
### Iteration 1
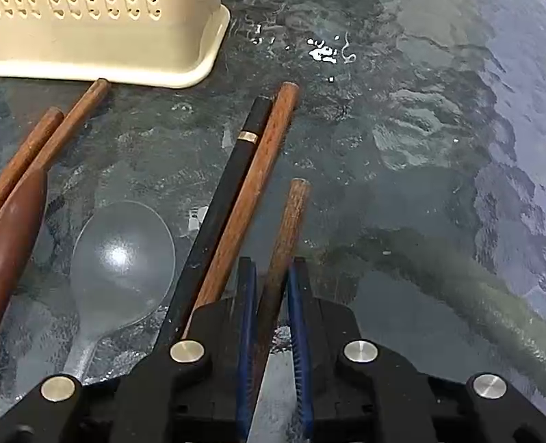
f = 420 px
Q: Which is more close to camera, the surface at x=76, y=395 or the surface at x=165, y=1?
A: surface at x=76, y=395
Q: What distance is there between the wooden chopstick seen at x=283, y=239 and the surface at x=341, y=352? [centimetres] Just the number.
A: 6.1
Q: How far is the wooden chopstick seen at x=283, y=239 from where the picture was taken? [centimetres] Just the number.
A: 13.8
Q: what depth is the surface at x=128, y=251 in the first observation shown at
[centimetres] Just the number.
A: 13.7
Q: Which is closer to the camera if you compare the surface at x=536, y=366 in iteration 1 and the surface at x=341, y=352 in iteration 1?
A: surface at x=341, y=352 in iteration 1

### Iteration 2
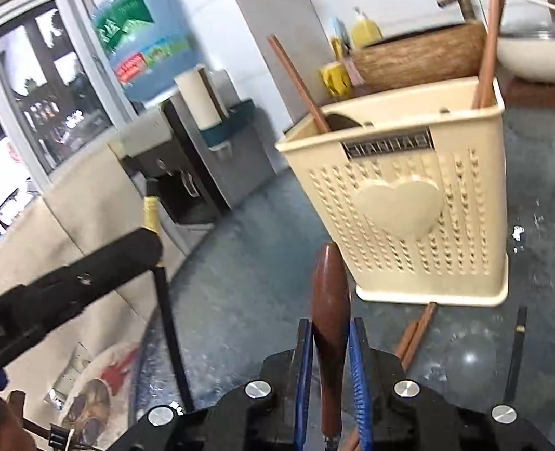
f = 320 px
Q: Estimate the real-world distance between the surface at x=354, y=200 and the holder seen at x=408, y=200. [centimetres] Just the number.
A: 3.6
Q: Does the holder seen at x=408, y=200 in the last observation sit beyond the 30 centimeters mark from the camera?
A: no
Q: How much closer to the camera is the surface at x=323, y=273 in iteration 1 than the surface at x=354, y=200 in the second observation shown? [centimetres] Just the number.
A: 6.5

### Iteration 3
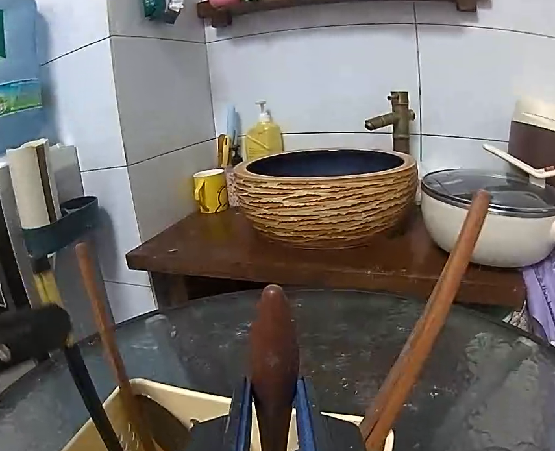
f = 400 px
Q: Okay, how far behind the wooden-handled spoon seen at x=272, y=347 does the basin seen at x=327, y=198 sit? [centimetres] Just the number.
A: 56.6
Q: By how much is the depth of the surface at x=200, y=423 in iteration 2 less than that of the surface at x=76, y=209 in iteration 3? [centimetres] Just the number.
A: 72.0
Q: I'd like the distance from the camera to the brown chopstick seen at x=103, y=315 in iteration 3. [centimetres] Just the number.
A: 18.8
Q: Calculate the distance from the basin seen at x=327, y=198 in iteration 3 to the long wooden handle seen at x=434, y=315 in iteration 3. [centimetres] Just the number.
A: 54.1
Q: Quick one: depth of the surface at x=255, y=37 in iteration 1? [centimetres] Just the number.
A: 19.1
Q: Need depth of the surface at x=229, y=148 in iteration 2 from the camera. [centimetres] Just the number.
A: 90.4
